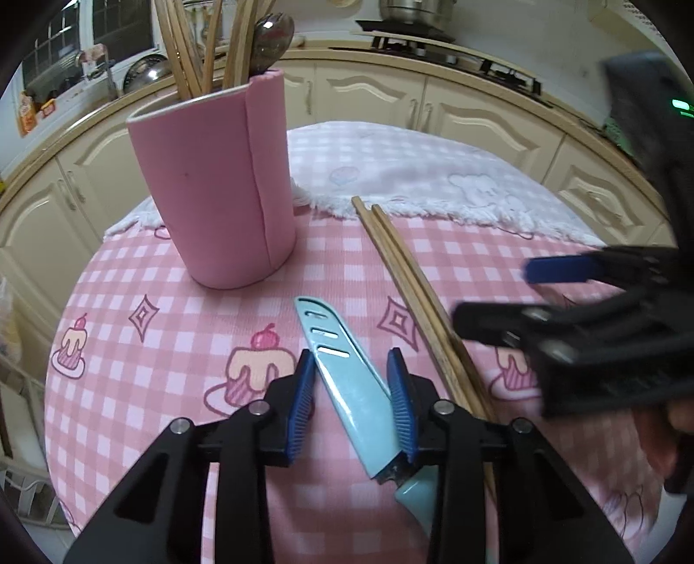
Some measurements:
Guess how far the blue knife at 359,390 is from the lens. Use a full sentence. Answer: The depth at the blue knife at 359,390 is 11.4 cm.
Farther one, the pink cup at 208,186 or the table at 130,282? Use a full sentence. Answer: Given the pink cup at 208,186 and the table at 130,282, the farther one from the lens is the table.
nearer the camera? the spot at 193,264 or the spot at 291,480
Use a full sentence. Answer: Looking at the spot at 193,264 and the spot at 291,480, the camera sits closer to the spot at 291,480.
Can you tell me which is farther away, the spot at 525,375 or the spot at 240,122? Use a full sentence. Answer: Seen from the camera, of the spot at 525,375 and the spot at 240,122 the further one is the spot at 525,375.
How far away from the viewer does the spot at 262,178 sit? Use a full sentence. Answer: Judging by eye, the spot at 262,178 is 11.1 cm from the camera.
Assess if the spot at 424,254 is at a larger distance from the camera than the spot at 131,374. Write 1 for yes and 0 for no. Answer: 1
